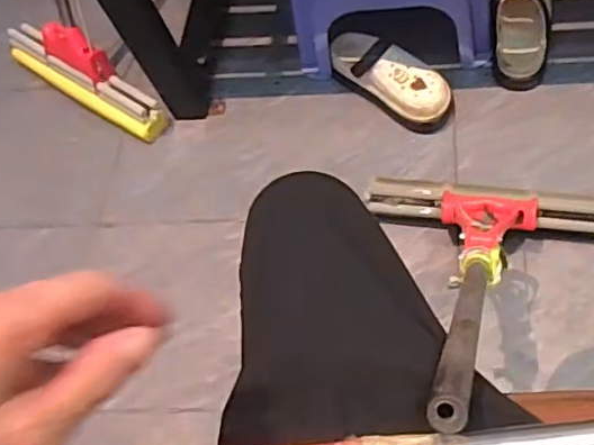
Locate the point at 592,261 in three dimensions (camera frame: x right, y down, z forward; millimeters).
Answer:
(455, 61, 964)

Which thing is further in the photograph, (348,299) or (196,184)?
(196,184)

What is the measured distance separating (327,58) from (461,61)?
0.244 m

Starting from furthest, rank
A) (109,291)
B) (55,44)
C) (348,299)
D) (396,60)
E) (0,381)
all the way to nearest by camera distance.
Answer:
(55,44), (396,60), (348,299), (109,291), (0,381)

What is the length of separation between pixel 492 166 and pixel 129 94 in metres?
0.655

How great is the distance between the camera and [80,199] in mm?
1191

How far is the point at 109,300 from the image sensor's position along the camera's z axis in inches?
11.45

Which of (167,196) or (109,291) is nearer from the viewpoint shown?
(109,291)

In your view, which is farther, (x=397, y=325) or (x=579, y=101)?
(x=579, y=101)

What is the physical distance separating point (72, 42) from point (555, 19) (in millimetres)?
917

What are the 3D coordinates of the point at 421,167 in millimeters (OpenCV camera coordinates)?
(211, -93, 1096)

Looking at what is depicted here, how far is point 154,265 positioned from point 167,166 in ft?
0.624

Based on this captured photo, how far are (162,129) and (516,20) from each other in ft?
2.218

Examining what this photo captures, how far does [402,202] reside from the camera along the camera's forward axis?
3.321ft

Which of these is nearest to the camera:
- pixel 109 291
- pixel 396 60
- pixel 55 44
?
pixel 109 291

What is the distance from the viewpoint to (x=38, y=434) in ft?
0.857

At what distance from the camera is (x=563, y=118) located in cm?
109.9

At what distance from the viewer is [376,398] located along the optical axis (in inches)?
15.66

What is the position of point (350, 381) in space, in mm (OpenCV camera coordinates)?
(33, 95, 400)

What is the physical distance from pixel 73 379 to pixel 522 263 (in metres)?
0.824

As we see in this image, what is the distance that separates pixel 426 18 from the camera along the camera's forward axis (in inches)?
44.06

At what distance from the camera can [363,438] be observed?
0.361 metres

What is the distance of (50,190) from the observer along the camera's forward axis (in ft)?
3.990
